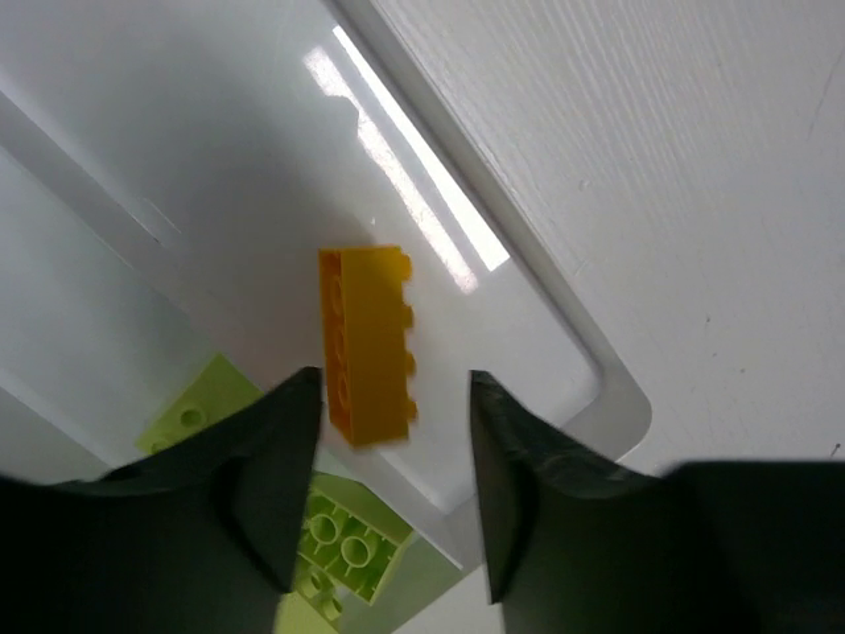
Give me a length estimate for the orange-yellow lego located at (x=367, y=316). In cm, please. Round it. Return JSON.
=> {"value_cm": 6}
Distance from the shallow white divided plastic tray located at (x=225, y=139) to the lime green lego located at (x=357, y=540) (cm)? Round it. Return JSON.
=> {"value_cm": 16}
Which is further off, the orange-yellow lego located at (x=367, y=316) or the lime green lego located at (x=357, y=540)? Return JSON.
=> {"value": "lime green lego"}
